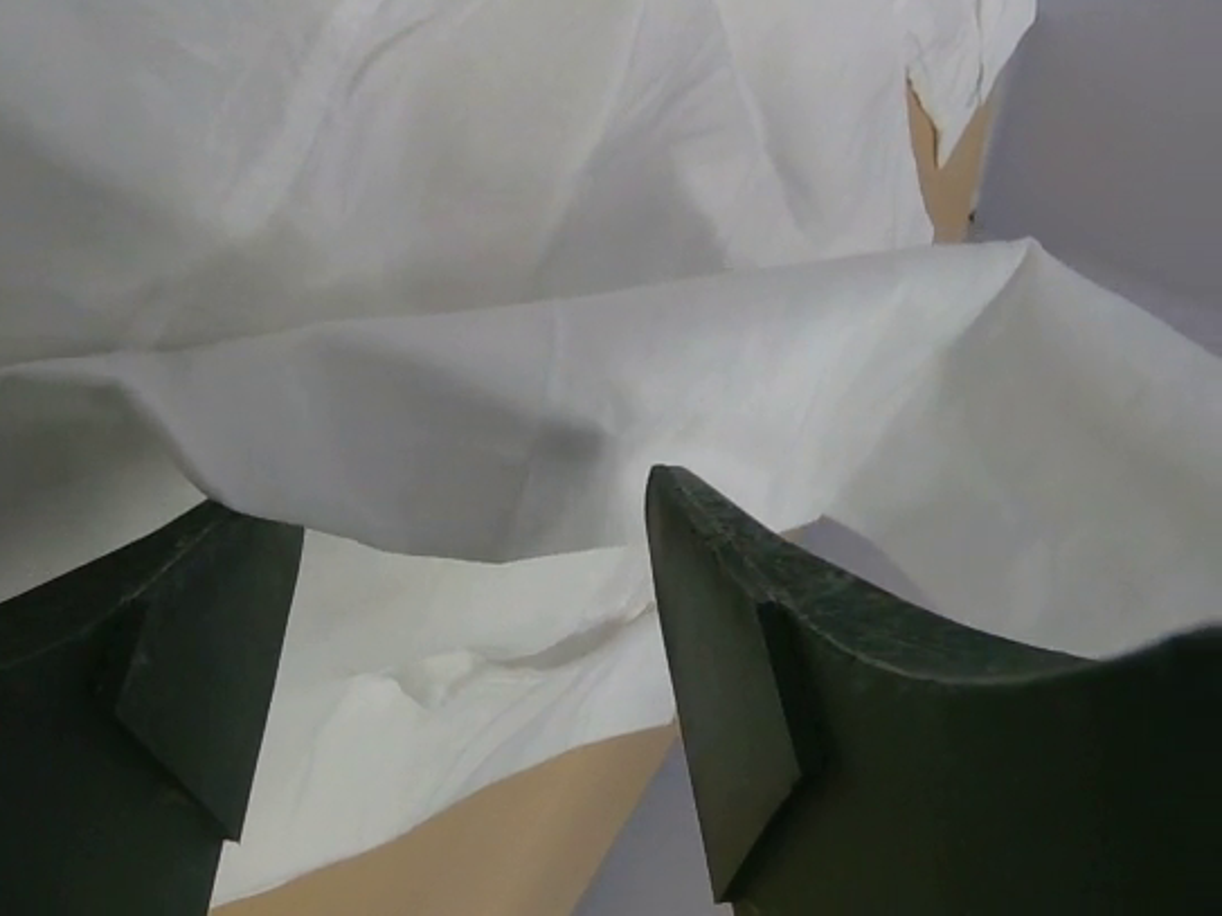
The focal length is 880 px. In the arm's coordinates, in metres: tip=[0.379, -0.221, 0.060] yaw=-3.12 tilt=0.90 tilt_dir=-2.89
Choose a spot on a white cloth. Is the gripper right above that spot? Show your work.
White cloth: at (399, 190)
Spot straight below the gripper: (473, 484)
Error right in the picture ≈ 0.028 m, ignoring height (the point only appears left of the landing spot because of the viewpoint)
Error up in the picture ≈ 0.030 m
Picture right, in the arm's axes = (cos(yaw), sin(yaw)) = (cos(-3.12), sin(-3.12)) = (-1.000, -0.022)
Picture up, in the arm's axes = (-sin(yaw), cos(yaw)) = (0.022, -1.000)
Move = error right * picture right + error up * picture up = 0.028 * (-1.000, -0.022) + 0.030 * (0.022, -1.000) = (-0.027, -0.031) m
New position = tip + move = (0.379, -0.221) + (-0.027, -0.031) = (0.352, -0.252) m
Distance to move = sqrt((-0.027)^2 + (-0.031)^2) = 0.041 m
Lined up (within 0.02 m)? 0.041 >= 0.02, so no
